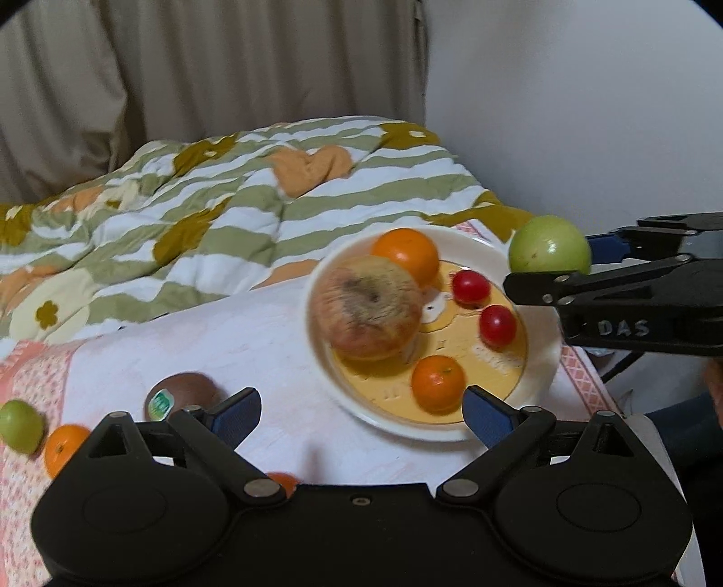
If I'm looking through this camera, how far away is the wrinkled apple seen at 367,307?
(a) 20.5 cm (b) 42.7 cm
a
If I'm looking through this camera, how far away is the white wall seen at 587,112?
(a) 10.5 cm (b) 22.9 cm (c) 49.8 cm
c
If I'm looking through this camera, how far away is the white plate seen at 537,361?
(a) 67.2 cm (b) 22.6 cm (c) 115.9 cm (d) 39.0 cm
b
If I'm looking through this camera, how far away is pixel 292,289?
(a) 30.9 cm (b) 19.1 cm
a
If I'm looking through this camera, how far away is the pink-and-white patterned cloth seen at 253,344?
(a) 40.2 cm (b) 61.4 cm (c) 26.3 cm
c
